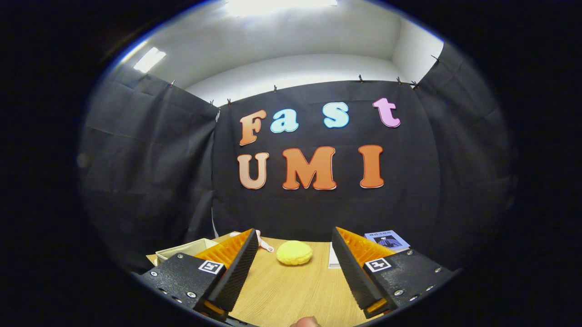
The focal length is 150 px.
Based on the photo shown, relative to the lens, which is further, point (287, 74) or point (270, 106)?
point (287, 74)

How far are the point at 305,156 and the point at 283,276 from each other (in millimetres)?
844

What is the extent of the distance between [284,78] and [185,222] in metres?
2.37

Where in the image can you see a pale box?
(182, 249)

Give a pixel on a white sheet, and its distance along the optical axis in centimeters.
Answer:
[333, 261], 50.8 centimeters

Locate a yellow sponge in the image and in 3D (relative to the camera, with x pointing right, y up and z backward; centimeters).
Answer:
[294, 252], at (-0.4, -40.0, -53.2)

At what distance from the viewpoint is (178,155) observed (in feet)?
3.03

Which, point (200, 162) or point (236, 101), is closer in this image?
point (200, 162)

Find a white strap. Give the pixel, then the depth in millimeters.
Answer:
(263, 243), 733 millimeters

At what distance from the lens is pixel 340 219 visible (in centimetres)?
87.7

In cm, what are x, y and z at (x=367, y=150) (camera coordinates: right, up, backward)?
(47.6, 14.5, -90.3)

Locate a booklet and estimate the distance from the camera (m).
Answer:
(386, 239), 0.529 m

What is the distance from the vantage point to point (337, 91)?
1.05 metres

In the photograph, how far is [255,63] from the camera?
2088 mm

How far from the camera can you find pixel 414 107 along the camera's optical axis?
31.59 inches

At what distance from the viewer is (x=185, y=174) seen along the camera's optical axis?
0.97m

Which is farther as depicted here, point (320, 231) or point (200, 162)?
point (200, 162)

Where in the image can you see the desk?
[291,290]

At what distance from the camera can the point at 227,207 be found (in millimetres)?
1165

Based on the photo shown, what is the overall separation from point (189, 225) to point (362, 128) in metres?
1.59

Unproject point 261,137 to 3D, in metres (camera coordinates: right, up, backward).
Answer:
(-0.286, 0.298, -1.192)

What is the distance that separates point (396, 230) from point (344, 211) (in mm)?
406

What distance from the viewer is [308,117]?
3.564ft
